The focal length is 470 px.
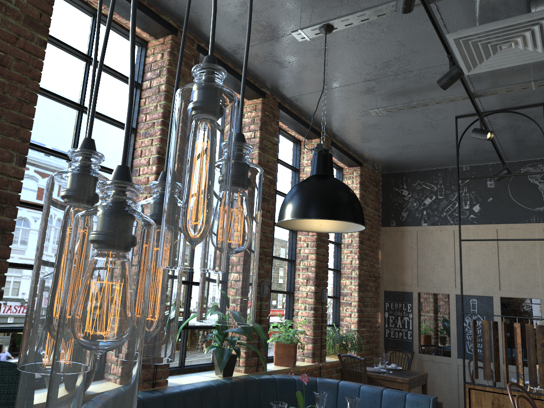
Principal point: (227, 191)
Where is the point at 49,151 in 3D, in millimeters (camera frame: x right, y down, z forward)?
(-1051, -238, 2764)

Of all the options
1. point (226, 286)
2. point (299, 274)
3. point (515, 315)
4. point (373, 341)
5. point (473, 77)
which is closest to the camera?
point (226, 286)

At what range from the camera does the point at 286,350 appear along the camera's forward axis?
14.3 ft

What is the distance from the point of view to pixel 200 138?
1.74ft

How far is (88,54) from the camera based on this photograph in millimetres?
3077

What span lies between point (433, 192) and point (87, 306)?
6614 millimetres

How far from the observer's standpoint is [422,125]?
494 centimetres

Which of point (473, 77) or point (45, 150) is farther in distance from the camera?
point (473, 77)

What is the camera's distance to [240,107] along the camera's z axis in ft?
2.26

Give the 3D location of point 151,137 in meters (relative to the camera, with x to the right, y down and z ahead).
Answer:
(-0.52, -0.38, 3.22)

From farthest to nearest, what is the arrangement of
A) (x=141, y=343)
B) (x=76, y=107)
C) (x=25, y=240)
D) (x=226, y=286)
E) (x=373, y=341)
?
(x=373, y=341) → (x=76, y=107) → (x=25, y=240) → (x=226, y=286) → (x=141, y=343)

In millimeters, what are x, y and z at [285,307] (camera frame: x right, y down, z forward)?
(606, 1216, 4910)

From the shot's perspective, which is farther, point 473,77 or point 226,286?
point 473,77

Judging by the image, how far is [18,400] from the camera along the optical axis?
1.86 feet

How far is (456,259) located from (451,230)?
1.22ft

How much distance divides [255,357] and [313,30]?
2.60 m

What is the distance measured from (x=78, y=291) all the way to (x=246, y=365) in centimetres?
364

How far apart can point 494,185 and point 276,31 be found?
160 inches

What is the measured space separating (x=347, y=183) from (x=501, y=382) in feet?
9.55

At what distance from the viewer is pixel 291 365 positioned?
432cm

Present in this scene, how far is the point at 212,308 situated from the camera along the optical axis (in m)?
0.60

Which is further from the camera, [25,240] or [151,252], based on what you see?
[25,240]

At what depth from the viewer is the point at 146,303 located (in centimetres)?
43
